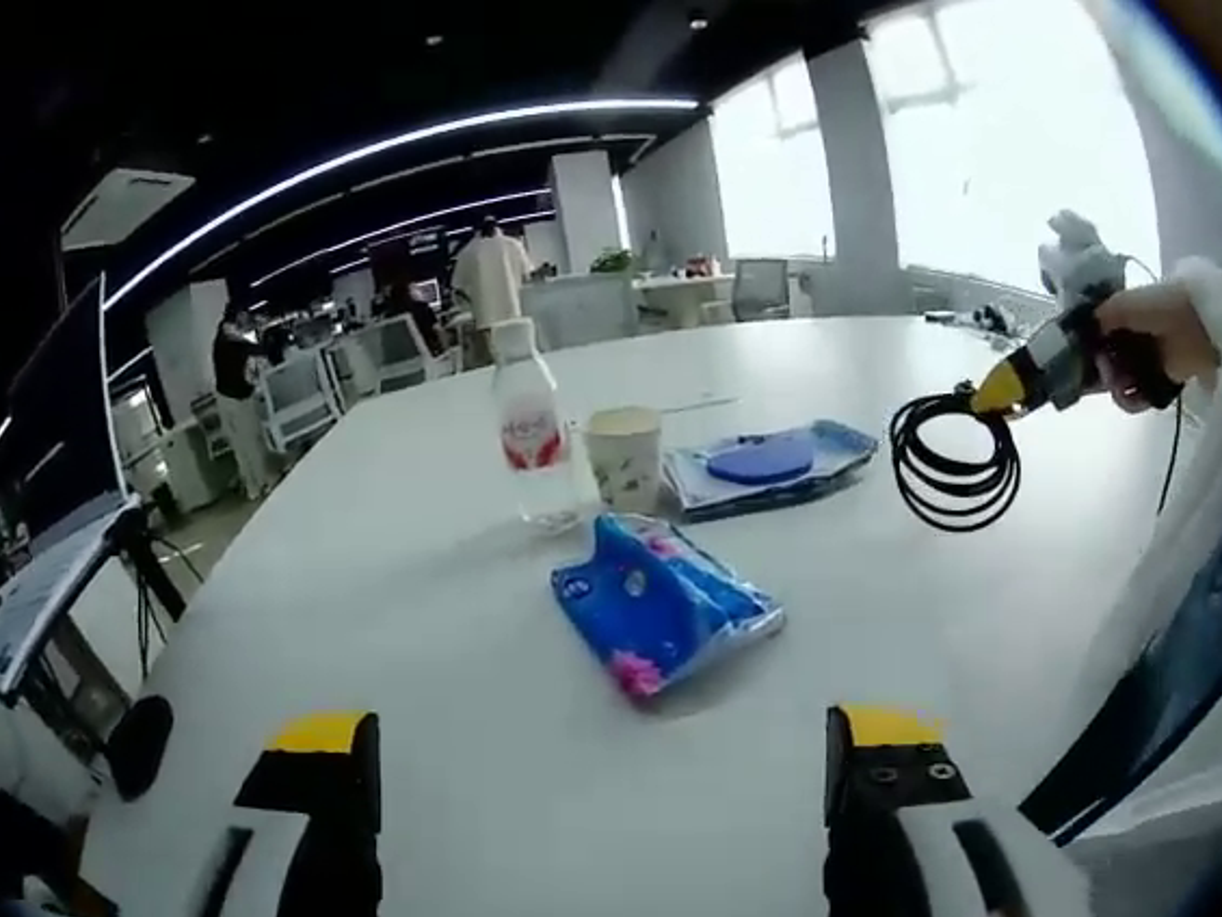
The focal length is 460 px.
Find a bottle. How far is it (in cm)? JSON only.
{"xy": [524, 383], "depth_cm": 32.7}
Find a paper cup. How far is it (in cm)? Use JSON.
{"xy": [623, 433], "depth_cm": 37.7}
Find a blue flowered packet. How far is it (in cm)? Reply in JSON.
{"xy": [654, 604], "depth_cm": 27.5}
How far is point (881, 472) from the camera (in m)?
0.392
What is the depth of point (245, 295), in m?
4.220
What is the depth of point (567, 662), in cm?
26.3
